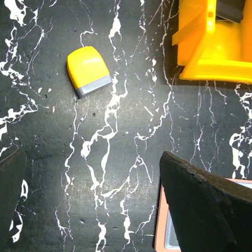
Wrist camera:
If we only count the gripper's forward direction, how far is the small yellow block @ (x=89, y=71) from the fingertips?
About 140 mm.
